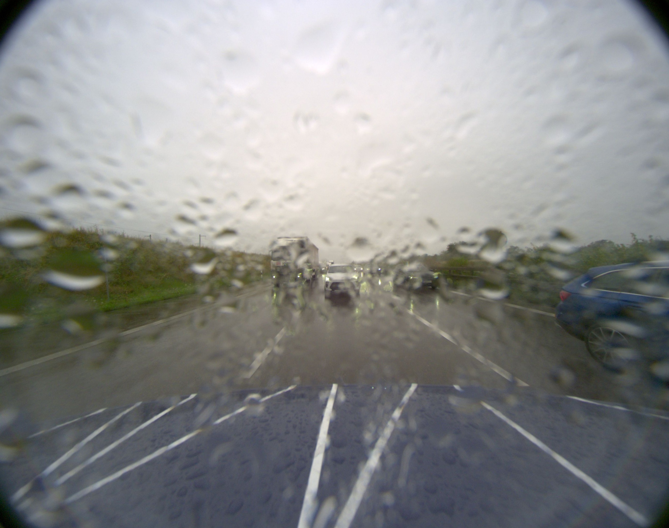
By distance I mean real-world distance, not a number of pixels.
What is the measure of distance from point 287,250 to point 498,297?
14719 mm

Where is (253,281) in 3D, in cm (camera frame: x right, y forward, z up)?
(-870, 2478, -161)

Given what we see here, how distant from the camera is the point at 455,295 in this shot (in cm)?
1144

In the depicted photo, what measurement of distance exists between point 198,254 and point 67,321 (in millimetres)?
20778

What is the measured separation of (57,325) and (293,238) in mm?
14470

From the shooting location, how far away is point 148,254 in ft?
62.5

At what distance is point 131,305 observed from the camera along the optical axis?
10.3m

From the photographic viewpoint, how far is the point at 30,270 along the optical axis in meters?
10.8

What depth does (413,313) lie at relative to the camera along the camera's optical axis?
781cm

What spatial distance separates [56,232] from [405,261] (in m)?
30.0

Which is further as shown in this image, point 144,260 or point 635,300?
point 144,260

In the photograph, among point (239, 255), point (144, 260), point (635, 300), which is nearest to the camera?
point (635, 300)

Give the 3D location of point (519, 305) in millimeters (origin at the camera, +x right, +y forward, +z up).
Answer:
(6746, 8627, -1435)

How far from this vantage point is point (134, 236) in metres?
21.2

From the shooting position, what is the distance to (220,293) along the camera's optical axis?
18186mm

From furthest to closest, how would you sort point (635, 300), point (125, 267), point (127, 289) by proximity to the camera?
point (125, 267) > point (127, 289) > point (635, 300)

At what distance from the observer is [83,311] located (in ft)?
28.4

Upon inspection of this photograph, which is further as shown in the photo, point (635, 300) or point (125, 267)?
point (125, 267)

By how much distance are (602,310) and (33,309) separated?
1660 centimetres

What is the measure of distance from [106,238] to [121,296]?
27.2 feet

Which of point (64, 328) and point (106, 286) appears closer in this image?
point (64, 328)

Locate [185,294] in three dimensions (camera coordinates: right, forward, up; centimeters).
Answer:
(-899, 1409, -166)

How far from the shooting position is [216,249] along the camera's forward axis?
3366cm
